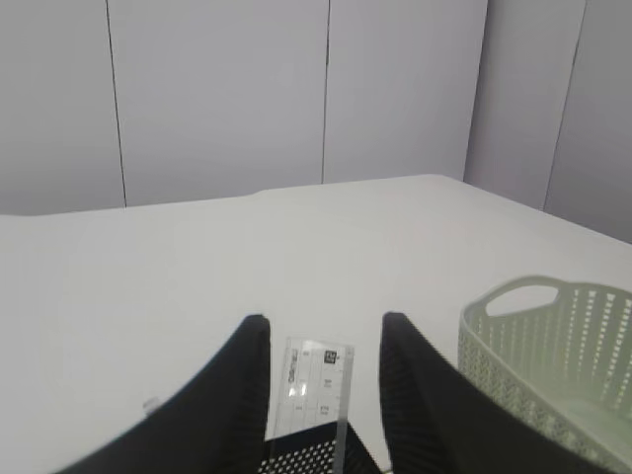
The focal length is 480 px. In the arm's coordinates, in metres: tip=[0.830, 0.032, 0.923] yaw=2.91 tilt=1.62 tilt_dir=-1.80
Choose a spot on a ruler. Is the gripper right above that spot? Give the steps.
Ruler: at (315, 390)
Where the gripper would land: below the image
Offset right in the image ≈ 0.001 m
Offset up in the image ≈ 0.057 m
Image right, in the arm's axes = (cos(yaw), sin(yaw)) = (cos(2.91), sin(2.91)) = (-0.973, 0.230)
Image up, in the arm's axes = (-sin(yaw), cos(yaw)) = (-0.230, -0.973)
Move = offset right * image right + offset up * image up = 0.001 * (-0.973, 0.230) + 0.057 * (-0.230, -0.973) = (-0.014, -0.055) m
Target = tip + move = (0.830, 0.032) + (-0.014, -0.055) = (0.816, -0.023) m
Distance to move = sqrt((-0.014)^2 + (-0.055)^2) = 0.057 m
Lined up (within 0.02 m)? 0.057 >= 0.02, so no
